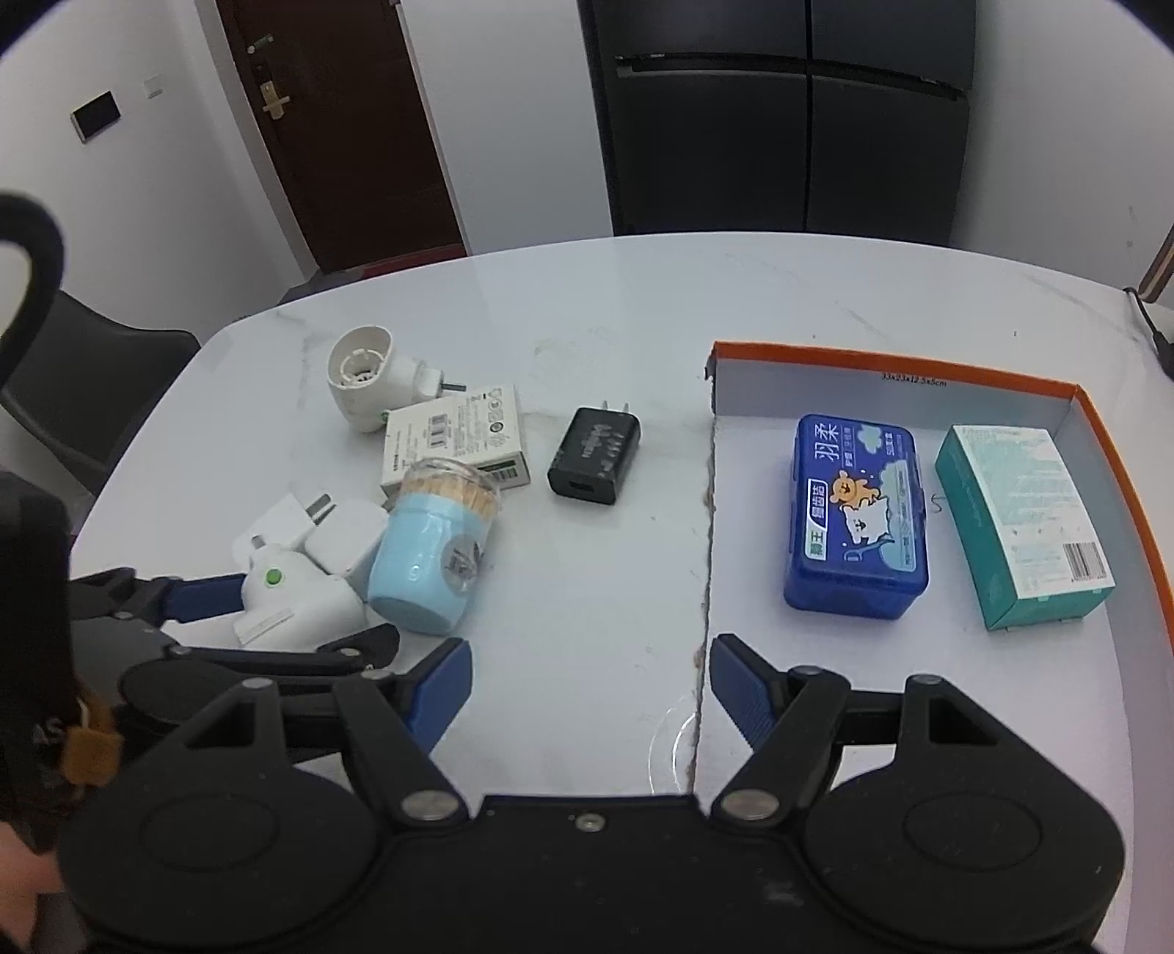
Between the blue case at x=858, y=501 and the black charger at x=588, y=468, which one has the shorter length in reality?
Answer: The black charger.
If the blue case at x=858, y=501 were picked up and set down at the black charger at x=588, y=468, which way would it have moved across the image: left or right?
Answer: Left.
